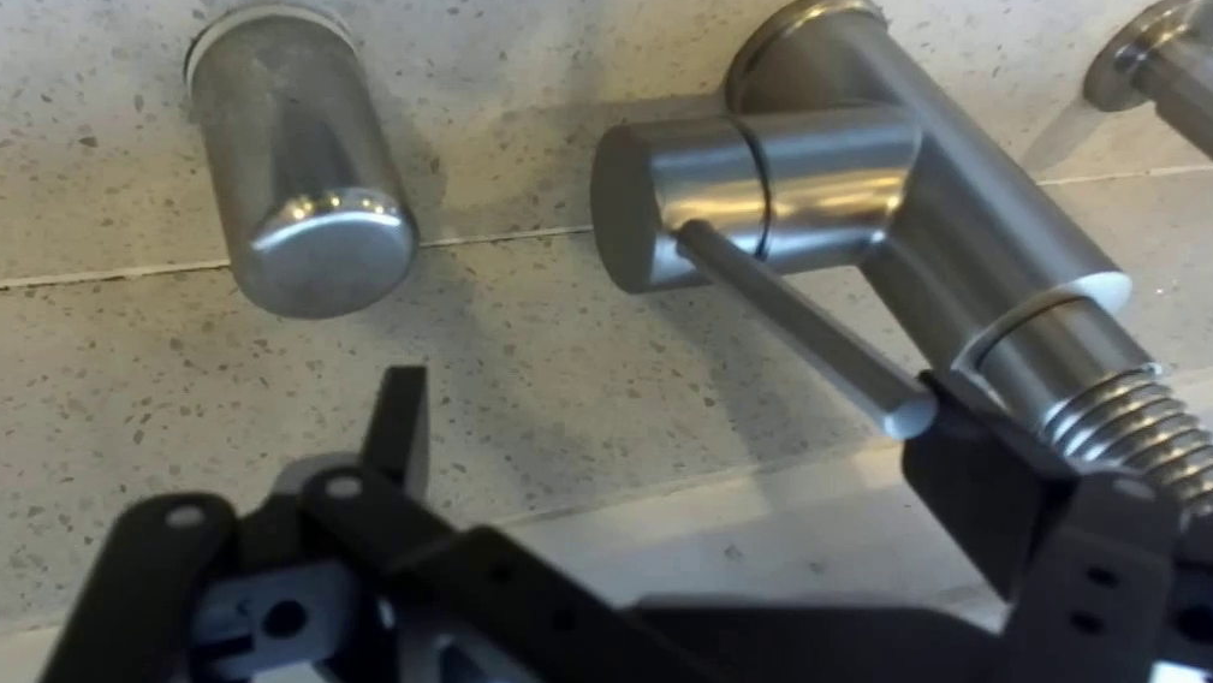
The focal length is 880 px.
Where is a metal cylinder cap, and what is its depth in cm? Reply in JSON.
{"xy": [303, 160], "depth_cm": 19.0}
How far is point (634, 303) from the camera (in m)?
0.30
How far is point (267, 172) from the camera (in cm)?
18.9
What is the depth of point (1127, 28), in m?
0.33
